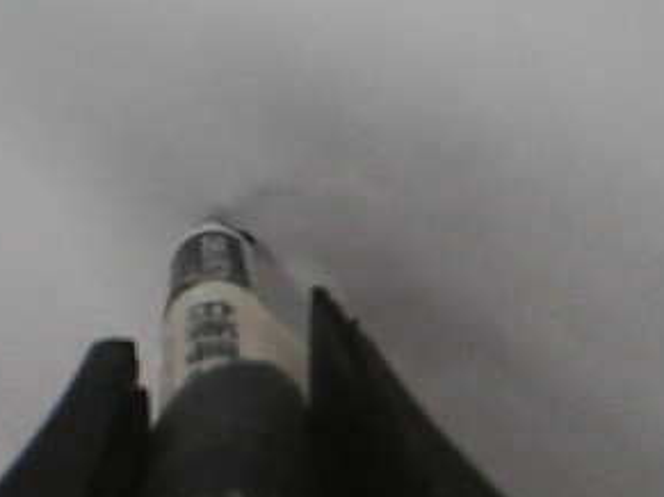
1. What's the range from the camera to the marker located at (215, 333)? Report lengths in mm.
129 mm
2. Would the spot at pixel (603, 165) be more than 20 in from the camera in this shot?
no
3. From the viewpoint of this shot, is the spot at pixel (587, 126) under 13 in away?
yes
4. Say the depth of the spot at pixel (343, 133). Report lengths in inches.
7.7 in
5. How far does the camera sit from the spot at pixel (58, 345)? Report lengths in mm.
264 mm
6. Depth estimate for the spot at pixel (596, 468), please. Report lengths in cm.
19.3 cm
